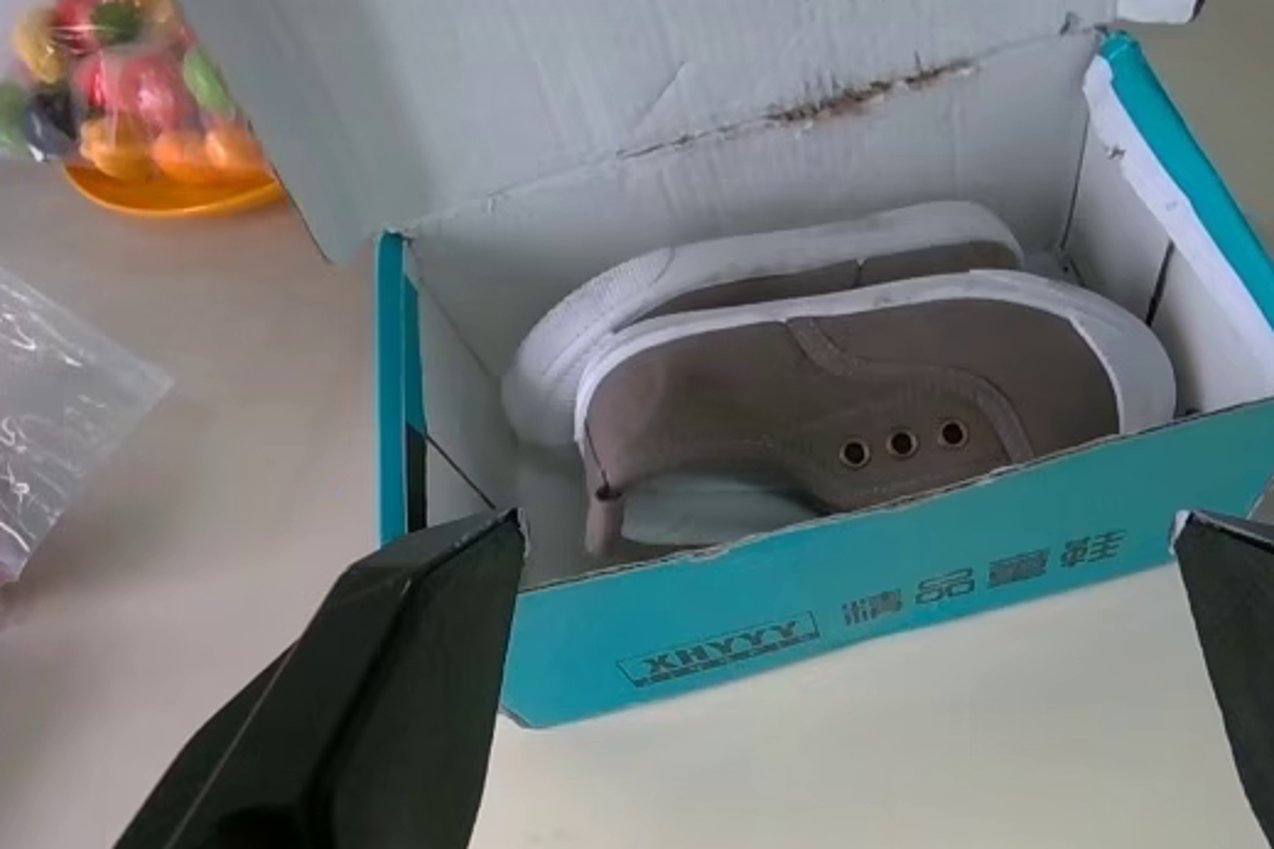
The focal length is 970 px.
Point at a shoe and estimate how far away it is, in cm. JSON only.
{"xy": [907, 388], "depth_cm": 23.9}
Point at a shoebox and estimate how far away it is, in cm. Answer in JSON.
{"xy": [519, 94], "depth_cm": 25.2}
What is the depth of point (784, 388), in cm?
24.1
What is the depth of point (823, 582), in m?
0.22
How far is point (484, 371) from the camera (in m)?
0.30
